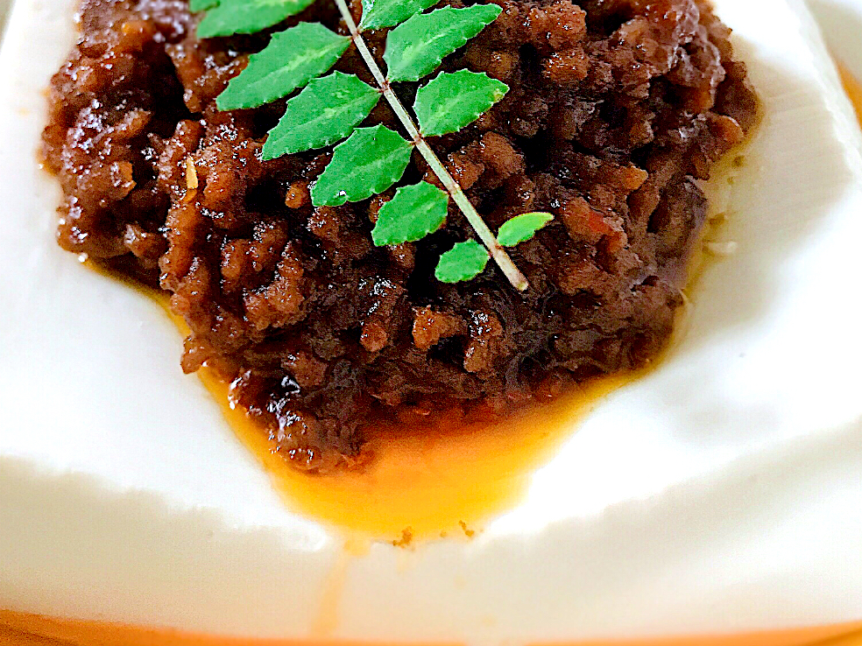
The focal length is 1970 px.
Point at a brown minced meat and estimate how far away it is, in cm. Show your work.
Location: (325, 270)
Endpoints: (62, 235), (752, 117)
Apparent span = √((752 - 62)² + (235 - 117)²) = 700 px
Physical span ≈ 7.1 cm
Depth = focal length × physical span / apparent span = 1970 × 7.1 / 700 = 20.0 cm
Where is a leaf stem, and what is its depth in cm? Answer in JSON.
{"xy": [394, 95], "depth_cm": 19.7}
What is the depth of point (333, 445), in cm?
19.5
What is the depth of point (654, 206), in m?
0.199
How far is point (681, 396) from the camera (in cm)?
19.5
